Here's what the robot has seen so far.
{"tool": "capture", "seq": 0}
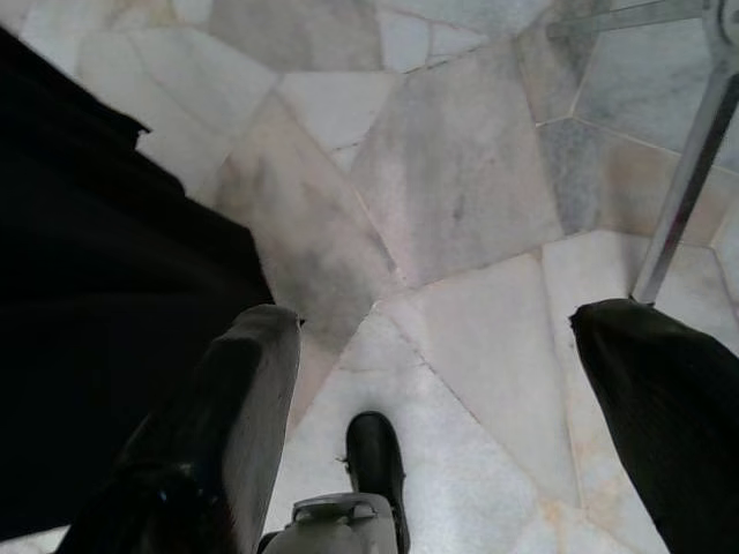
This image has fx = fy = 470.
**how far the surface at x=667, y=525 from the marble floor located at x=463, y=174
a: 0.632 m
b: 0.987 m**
a: 0.632 m

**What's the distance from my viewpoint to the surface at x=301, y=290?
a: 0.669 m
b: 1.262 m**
a: 0.669 m

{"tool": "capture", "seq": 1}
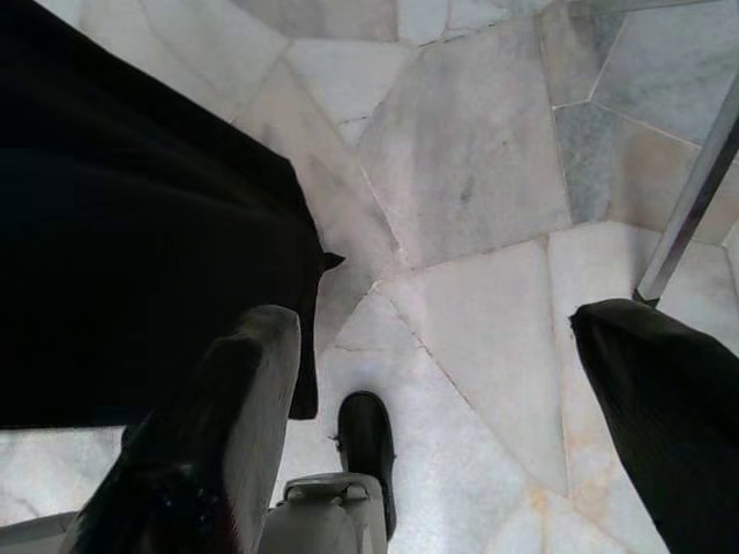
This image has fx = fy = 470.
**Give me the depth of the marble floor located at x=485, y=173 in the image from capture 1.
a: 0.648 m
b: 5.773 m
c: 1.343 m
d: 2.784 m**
a: 0.648 m

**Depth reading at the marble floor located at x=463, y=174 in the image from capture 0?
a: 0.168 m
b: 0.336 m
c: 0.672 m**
c: 0.672 m

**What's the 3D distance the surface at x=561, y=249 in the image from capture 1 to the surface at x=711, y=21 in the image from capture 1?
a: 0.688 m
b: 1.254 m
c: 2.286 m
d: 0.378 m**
d: 0.378 m

